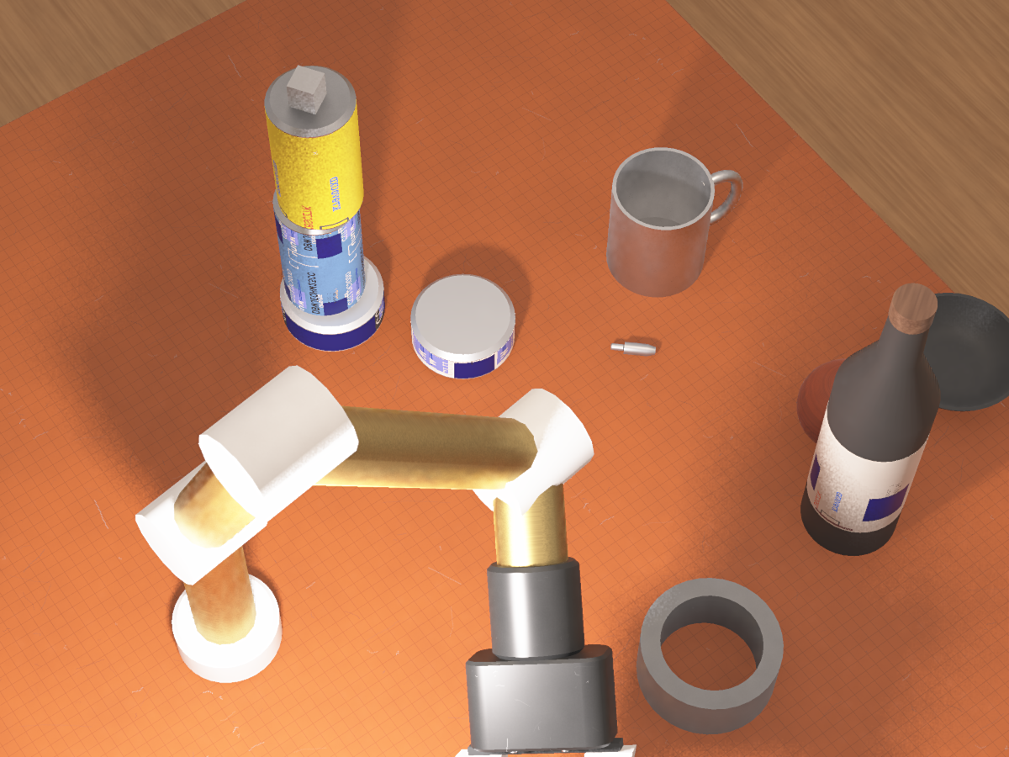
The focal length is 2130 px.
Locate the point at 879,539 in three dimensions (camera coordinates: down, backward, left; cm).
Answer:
(12.4, -164.2, -28.9)

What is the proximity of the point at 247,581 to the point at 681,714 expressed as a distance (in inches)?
13.02

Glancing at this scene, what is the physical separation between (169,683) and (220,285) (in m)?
0.359

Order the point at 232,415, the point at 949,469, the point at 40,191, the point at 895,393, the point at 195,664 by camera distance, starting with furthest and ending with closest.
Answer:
the point at 40,191, the point at 949,469, the point at 195,664, the point at 895,393, the point at 232,415

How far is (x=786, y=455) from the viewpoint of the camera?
5.584 feet

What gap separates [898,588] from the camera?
1642mm

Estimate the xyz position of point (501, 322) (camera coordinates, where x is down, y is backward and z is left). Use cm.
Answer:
(-4.5, -172.4, 0.2)

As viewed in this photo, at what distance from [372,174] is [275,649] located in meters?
0.456

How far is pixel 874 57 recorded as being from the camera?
2.903 metres

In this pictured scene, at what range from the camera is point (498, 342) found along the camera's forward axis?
1.714m

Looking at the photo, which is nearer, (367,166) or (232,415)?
(232,415)

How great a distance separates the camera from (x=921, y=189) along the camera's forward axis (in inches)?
109.73

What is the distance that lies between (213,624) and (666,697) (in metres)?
0.334

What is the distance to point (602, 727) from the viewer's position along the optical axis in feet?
4.484

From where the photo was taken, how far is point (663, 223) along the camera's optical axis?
5.952 feet

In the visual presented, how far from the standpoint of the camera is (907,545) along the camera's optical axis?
1.661 meters

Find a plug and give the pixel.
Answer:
(635, 348)

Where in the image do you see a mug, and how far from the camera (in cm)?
(663,202), 179.8 cm

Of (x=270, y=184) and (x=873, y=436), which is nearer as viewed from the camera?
(x=873, y=436)
